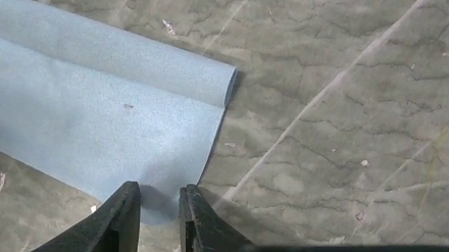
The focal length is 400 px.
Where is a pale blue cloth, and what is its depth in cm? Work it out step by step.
Pixel: (100, 105)
Edges: (31, 166), (81, 17)
Size in pixels = √((81 - 31)² + (166 - 17)²) = 157 px
True size ≈ 6.7 cm
Distance from the camera = focal length · true size / size in pixels = 400 · 6.7 / 157 = 17.1 cm
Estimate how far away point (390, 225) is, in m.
0.131
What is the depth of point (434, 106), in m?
0.120
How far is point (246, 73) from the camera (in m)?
0.137
